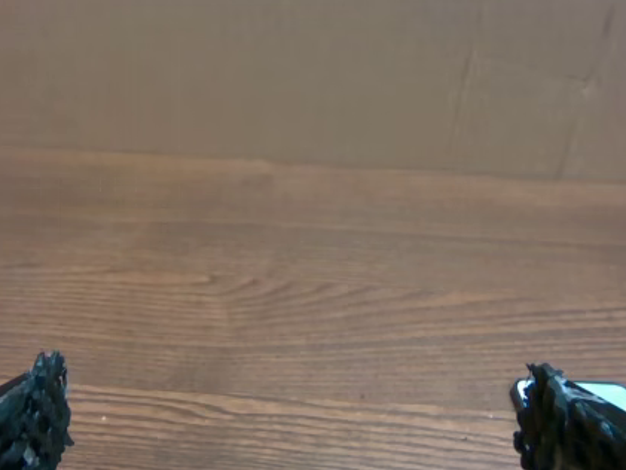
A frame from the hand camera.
What's the distance to the surface at column 241, row 405 from the camera position? No need to be exact.
approx. 30 cm
How far does the surface at column 539, row 98 sit from the surface at column 189, row 49? No need to be exact.
approx. 42 cm
What distance is the surface at column 539, row 98 from the camera at? No need to be exact.
approx. 58 cm
The surface at column 241, row 405 is how far from the surface at column 104, row 17? No need to be exact.
approx. 47 cm
How far from the camera would you say the surface at column 115, row 237 is? No need to be exact.
approx. 45 cm
depth of the surface at column 57, row 45
No need to be exact.
approx. 56 cm
